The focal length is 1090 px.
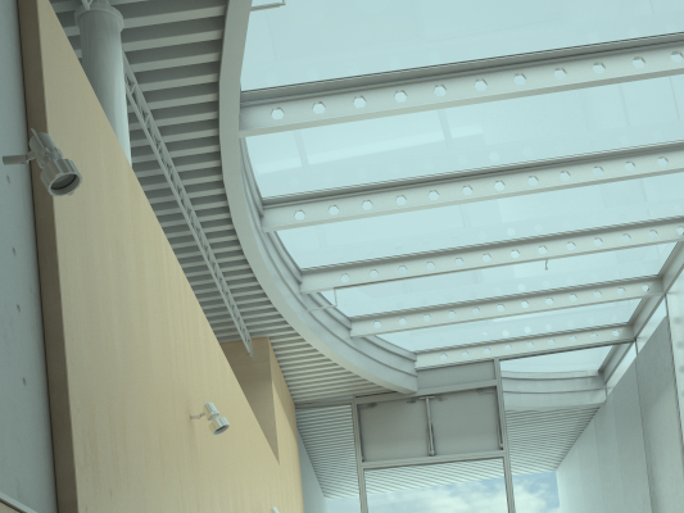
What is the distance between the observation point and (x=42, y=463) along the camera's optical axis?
385 centimetres

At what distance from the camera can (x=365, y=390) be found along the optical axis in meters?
14.9

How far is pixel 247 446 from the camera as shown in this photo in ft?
29.8

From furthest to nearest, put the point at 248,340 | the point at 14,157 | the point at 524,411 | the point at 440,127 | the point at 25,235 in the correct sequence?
the point at 524,411 > the point at 248,340 > the point at 440,127 > the point at 25,235 > the point at 14,157

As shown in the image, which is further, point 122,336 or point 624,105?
point 624,105

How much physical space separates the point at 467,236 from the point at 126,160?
643 cm

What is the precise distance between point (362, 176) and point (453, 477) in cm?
565

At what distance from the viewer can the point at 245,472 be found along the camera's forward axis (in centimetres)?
877

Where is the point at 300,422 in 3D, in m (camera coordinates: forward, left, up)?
(15.04, 0.59, -2.14)

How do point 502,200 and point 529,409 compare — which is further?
point 529,409

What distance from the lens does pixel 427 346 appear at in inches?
597

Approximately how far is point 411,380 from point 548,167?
5.15m

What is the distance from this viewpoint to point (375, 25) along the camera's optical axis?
8.33 meters

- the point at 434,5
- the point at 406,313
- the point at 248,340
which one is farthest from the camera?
the point at 406,313

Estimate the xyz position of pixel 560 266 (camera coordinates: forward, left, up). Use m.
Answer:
(13.00, -2.47, -0.07)

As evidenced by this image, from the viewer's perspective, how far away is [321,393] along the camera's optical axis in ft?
48.4

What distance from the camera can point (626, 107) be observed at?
387 inches

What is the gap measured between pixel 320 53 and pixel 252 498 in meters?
3.29

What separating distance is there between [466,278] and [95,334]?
8.70 metres

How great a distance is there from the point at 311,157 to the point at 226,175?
4.32 ft

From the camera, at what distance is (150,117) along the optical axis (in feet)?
26.2

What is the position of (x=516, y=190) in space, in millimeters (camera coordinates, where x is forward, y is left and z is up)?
(10509, -1571, 575)

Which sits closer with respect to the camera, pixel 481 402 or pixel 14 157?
pixel 14 157
